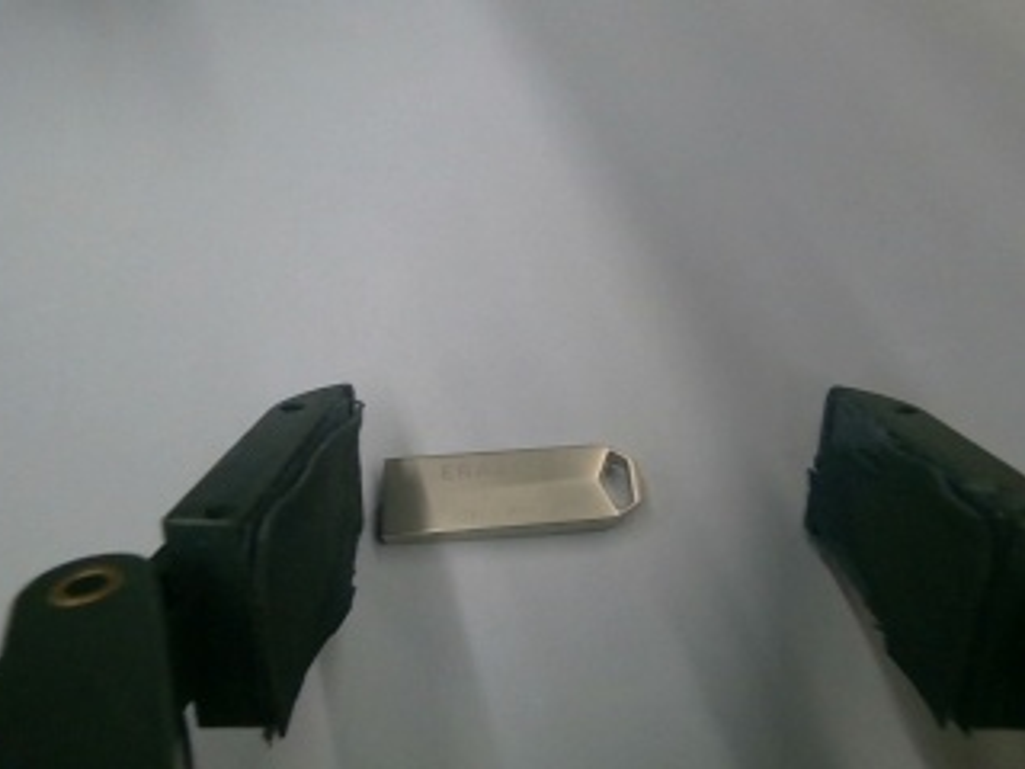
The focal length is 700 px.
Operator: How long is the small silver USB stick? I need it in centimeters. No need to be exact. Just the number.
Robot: 4
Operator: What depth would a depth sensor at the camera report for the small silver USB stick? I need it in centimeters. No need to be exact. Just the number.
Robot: 11
